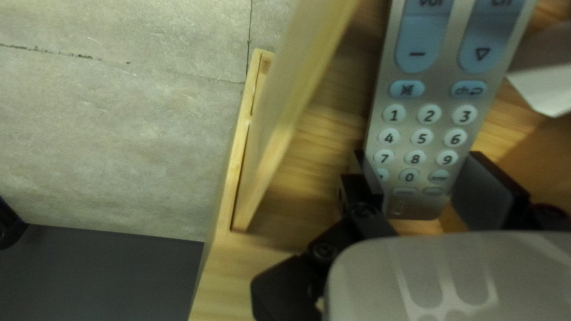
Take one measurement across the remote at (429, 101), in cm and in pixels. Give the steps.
Actual size ≈ 4.7 cm
Edges: (375, 91), (486, 113)
Size in the image = sqrt((486 - 375)^2 + (113 - 91)^2) = 113 px
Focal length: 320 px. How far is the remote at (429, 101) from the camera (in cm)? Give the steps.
Distance from the camera = focal length * actual size / size in the image = 320 * 4.7 / 113 = 13.3 cm
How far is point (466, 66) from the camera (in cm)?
11.9
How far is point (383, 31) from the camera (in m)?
0.12
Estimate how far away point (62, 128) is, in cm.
31.6
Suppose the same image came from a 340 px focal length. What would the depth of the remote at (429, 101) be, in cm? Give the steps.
Distance from the camera = focal length * actual size / size in the image = 340 * 4.7 / 113 = 14.1 cm
